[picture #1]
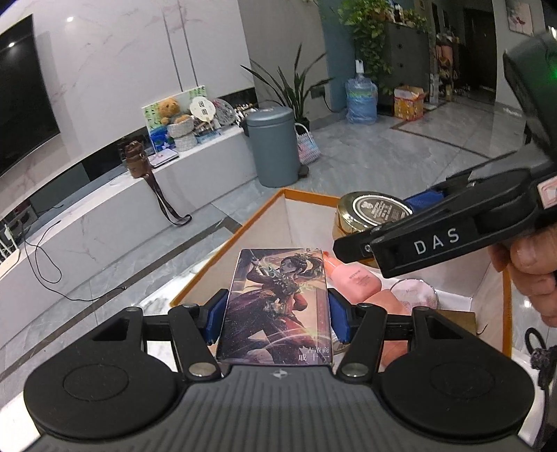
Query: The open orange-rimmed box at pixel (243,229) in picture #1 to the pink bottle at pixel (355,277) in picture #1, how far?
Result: 14 centimetres.
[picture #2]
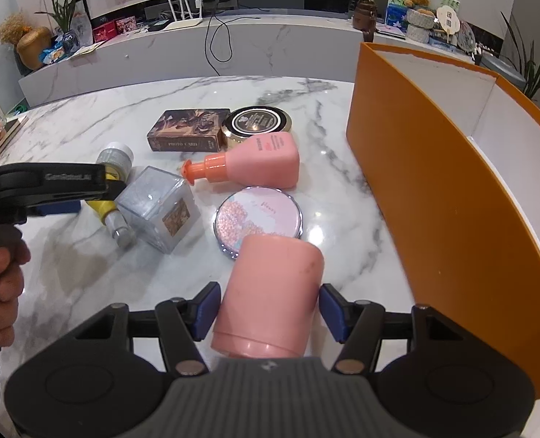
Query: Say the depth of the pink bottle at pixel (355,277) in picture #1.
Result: 29 centimetres.
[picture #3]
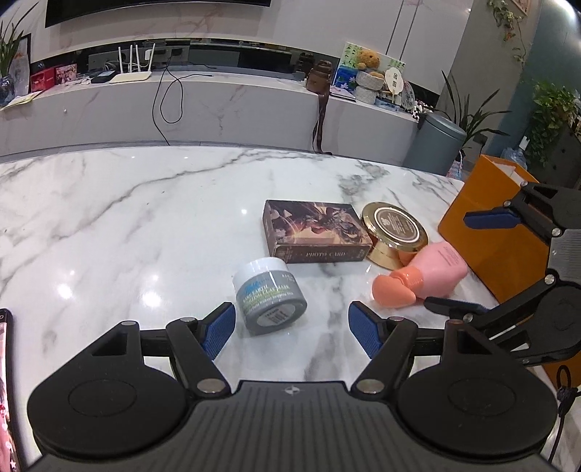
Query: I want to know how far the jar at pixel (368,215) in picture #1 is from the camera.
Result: 17 centimetres.
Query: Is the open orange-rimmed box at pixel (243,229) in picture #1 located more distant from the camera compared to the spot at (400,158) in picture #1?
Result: No.
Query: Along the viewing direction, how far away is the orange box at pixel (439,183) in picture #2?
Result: 14 centimetres.
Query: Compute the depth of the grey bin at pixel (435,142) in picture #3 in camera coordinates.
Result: 115 centimetres.
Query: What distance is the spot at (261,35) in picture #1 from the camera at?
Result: 133 centimetres.
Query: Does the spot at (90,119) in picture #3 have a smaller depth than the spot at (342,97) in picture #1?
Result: Yes.
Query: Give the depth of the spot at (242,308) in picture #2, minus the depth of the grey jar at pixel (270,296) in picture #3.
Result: -5 centimetres.
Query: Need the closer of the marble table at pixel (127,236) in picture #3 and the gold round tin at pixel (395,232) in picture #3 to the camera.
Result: The marble table.
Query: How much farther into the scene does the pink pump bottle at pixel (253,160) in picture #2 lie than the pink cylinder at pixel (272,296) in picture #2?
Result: 12 centimetres.
